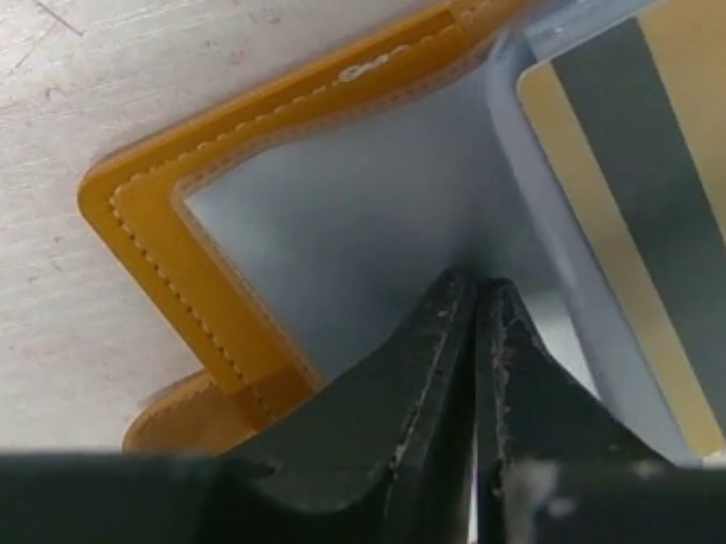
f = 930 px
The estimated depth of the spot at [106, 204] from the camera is 139 mm.
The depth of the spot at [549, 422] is 85 mm.
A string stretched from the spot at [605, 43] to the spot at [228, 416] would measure 85 mm.
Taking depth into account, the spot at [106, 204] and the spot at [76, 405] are 39 mm apart.
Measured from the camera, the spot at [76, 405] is 160 mm away.
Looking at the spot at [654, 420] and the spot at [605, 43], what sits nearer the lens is the spot at [605, 43].
